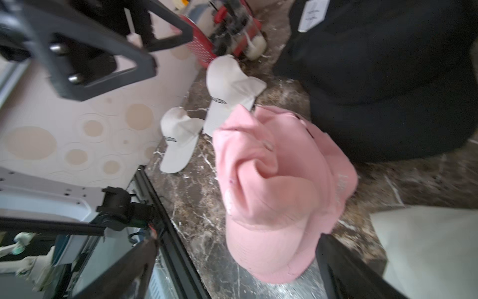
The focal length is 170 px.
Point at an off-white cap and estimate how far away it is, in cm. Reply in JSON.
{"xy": [181, 128], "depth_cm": 48.4}
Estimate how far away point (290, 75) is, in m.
0.338
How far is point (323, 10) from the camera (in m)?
0.309
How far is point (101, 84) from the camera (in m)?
0.140
